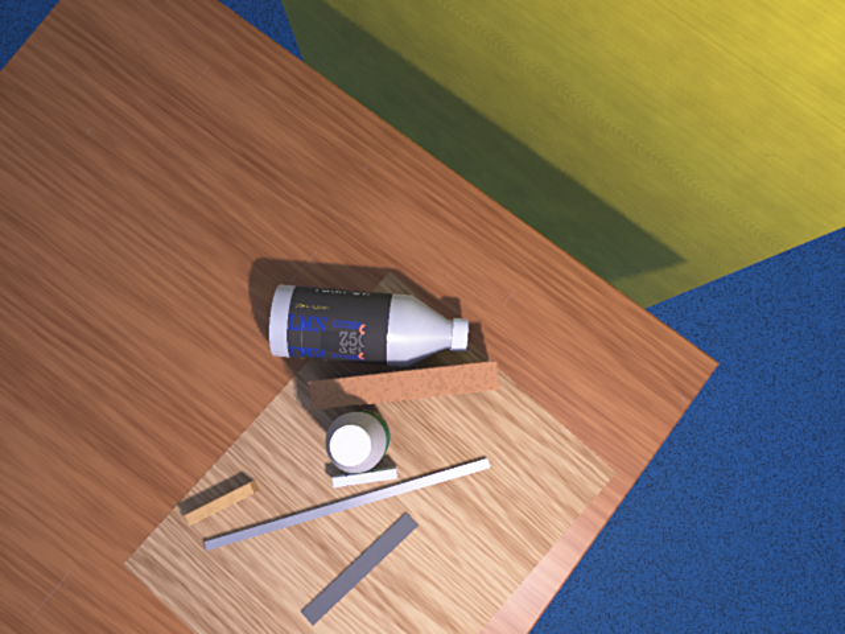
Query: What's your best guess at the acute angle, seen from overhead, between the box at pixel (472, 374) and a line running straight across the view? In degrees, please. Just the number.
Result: 6
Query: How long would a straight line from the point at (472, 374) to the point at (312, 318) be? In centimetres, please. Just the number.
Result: 14
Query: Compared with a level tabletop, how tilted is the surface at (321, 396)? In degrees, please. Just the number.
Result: 0
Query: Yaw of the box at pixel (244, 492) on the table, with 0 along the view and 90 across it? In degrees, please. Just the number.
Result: 67
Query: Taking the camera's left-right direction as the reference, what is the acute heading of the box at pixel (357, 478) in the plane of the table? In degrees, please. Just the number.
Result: 8
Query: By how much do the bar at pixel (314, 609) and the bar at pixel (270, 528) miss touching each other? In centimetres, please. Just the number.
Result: 2
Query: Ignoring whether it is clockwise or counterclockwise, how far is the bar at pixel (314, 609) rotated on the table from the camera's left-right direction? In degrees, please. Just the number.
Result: 43
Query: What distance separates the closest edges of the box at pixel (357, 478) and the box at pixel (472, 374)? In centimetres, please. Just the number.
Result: 6
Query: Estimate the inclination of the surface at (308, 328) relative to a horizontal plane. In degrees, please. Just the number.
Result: 13
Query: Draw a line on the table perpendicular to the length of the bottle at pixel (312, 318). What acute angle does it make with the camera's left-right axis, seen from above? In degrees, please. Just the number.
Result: 82
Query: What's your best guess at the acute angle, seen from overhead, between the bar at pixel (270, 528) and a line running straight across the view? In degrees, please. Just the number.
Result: 16
